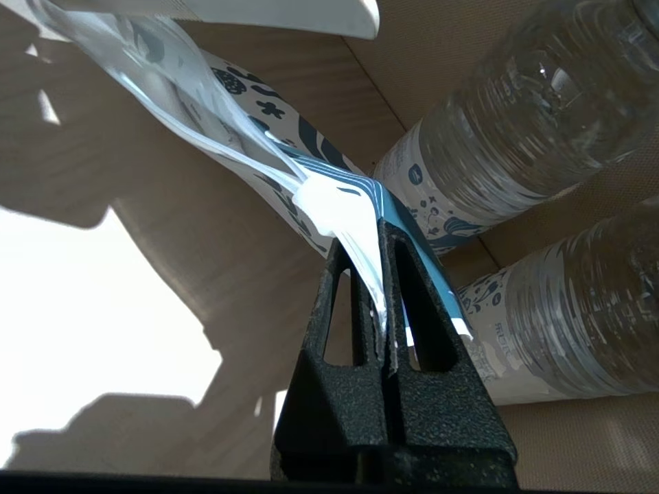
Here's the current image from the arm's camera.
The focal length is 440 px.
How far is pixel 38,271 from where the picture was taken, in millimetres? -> 198 mm
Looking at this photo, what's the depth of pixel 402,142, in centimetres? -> 23.1 cm
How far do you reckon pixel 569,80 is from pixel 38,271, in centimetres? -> 23.2 cm
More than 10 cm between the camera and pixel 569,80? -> yes
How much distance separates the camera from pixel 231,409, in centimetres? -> 21.1 cm
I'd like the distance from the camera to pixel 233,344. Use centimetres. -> 22.3 cm
